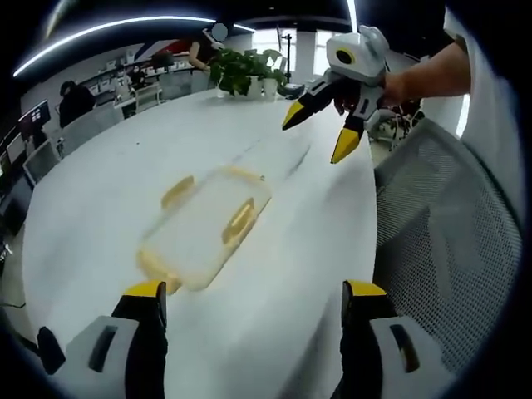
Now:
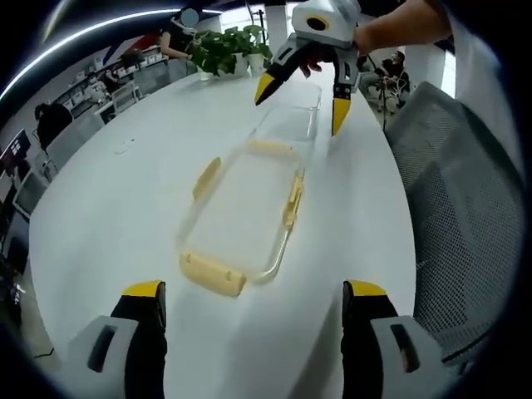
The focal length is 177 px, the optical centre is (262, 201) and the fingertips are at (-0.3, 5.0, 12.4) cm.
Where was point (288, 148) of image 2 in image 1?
[260, 177]
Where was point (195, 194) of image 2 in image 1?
[163, 204]
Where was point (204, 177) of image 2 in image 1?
[174, 191]
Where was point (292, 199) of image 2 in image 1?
[234, 224]
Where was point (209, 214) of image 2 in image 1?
[172, 223]
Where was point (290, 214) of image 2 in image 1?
[233, 238]
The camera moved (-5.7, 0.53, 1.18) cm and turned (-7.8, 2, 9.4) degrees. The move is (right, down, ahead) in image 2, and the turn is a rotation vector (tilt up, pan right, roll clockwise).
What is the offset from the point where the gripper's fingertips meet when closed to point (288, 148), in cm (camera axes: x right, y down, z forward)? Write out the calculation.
In image 1: (260, 177)
Lens distortion: small
With the camera's turn undone = (260, 177) rotated by (7.8, -2, -9.4) degrees = (248, 153)
Disparity in x = 248 - 288 = -40 px
Pixels from centre = 248 - 262 = -14 px
Depth = (focal length * move right - pixels from centre * move ahead) / disparity = (177 * (-5.7) - (-14) * 1.18) / (-40) = (-1008.9 - (-16.52)) / (-40) = -992.38 / (-40) = 24.8 cm
Right of the camera ~ 3.8 cm
Down from the camera ~ -7.8 cm
From the fingertips = (right, down, depth) - fingertips = (3.8, -7.8, 24.8) - (-0.3, 5.0, 12.4) = (4.1, -12.8, 12.4) cm
If I closed now, would that point be between the fingertips? no
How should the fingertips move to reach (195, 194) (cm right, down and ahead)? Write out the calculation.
In image 1: (163, 204)
Lens distortion: too large to triangulate
Estimated depth ~ 17.6 cm
Right of the camera ~ -7.1 cm
Down from the camera ~ -0.7 cm
From the fingertips = (right, down, depth) - fingertips = (-7.1, -0.7, 17.6) - (-0.3, 5.0, 12.4) = (-6.8, -5.7, 5.2) cm
If I closed now, would that point be between the fingertips? no
